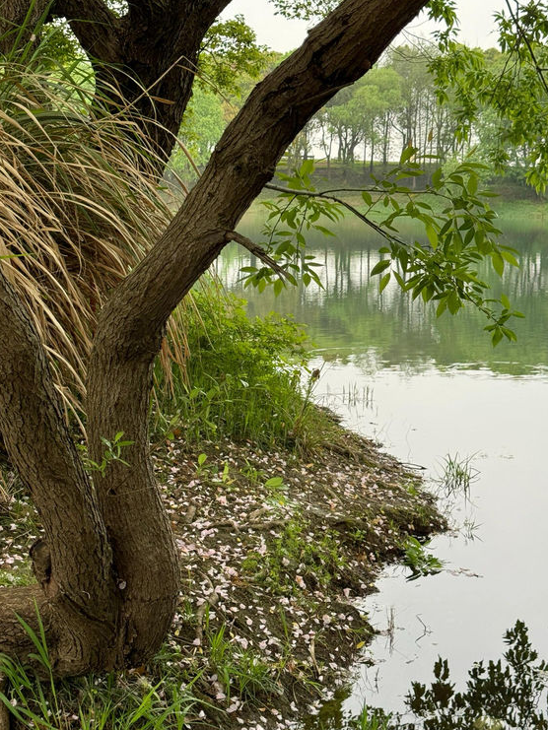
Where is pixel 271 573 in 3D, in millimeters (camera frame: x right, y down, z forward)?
(-9, 732, 2818)

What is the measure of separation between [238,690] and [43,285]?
147 centimetres

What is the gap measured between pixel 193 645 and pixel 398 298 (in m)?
9.93

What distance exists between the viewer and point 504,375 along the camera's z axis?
717 cm

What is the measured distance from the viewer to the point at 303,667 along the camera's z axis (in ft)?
8.31

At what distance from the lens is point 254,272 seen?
209cm

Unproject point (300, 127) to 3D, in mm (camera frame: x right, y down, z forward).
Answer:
(52, -474, 1593)

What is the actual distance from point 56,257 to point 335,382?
14.7ft

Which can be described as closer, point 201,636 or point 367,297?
point 201,636

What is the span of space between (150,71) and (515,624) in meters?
3.10

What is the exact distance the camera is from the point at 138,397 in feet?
6.14

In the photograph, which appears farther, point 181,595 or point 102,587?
point 181,595

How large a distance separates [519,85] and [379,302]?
22.1 feet

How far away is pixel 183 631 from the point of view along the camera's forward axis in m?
2.34

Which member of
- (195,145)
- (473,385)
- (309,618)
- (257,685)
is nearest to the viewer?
(257,685)

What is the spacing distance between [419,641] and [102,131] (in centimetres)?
216

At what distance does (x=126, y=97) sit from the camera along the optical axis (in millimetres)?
4123

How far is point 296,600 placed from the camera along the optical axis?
2.80 m

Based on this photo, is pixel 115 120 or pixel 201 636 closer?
pixel 201 636

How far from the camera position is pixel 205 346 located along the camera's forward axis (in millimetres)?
4152

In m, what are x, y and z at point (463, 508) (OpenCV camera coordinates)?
(0.99, 0.75, 4.20)

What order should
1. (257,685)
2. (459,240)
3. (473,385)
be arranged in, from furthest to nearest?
(473,385) > (257,685) > (459,240)

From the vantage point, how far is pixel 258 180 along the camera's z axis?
1.61 m
